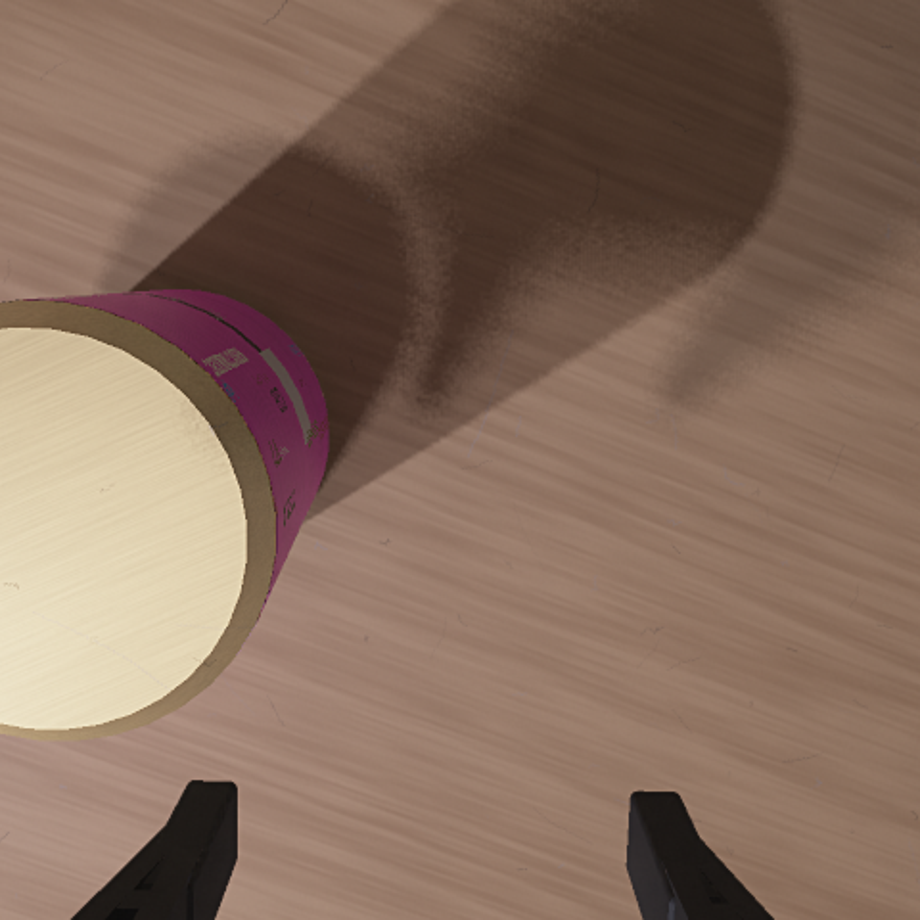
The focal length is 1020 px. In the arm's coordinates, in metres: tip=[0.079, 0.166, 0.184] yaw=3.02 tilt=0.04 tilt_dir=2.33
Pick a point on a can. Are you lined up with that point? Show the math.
Can: at (71, 505)
Where the gripper would land: (425, 551)
Error right in the image ≈ -0.058 m
Error up in the image ≈ 0.038 m
Image right, in the arm's axes = (cos(yaw), sin(yaw)) = (cos(3.02), sin(3.02)) = (-0.993, 0.121)
Image up, in the arm's axes = (-sin(yaw), cos(yaw)) = (-0.121, -0.993)
Move = error right · image right + error up · image up = -0.058 · (-0.993, 0.121) + 0.038 · (-0.121, -0.993) = (0.053, -0.045) m
New position = tip + move = (0.079, 0.166) + (0.053, -0.045) = (0.132, 0.121) m
Distance to move = √(0.053² + (-0.045)²) = 0.070 m
Lined up (within 0.02 m)? 0.070 ≥ 0.02, so no
